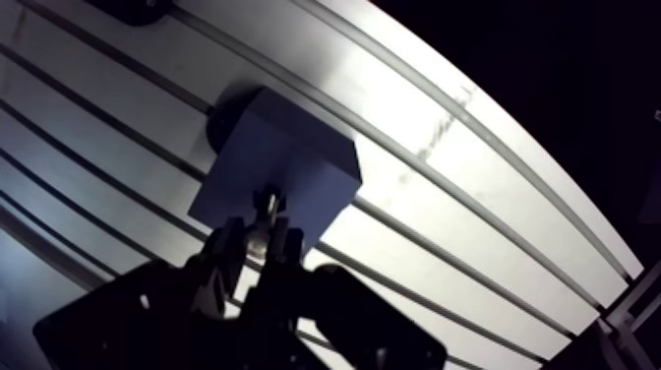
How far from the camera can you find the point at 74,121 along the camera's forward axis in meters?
0.257

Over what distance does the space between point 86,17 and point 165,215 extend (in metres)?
0.178

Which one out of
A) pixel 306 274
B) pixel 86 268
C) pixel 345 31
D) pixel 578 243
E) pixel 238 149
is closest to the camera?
pixel 306 274

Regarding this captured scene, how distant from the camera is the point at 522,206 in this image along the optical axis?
0.288m

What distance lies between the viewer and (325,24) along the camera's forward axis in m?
0.229

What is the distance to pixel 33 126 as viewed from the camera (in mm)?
260

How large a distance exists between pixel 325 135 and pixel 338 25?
7.7 cm

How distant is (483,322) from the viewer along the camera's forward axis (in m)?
0.349

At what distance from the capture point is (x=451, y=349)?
36.8 cm

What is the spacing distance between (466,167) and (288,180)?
0.480 ft

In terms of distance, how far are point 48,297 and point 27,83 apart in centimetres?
24.0

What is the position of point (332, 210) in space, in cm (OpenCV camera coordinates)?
(0.4, 0.8, 21.0)

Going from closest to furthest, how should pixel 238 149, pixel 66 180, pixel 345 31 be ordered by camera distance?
pixel 238 149 < pixel 345 31 < pixel 66 180

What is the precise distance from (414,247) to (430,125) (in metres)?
0.104

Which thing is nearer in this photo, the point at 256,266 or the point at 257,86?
the point at 257,86

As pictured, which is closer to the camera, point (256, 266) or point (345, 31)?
point (345, 31)

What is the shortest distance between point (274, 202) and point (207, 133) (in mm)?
92

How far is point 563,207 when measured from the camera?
294 mm

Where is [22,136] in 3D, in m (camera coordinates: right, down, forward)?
(-0.280, -0.054, 0.260)

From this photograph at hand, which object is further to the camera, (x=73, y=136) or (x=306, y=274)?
(x=73, y=136)

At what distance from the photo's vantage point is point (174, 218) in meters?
0.301

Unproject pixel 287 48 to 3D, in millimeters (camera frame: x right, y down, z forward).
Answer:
(-26, -97, 236)

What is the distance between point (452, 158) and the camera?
0.271 m
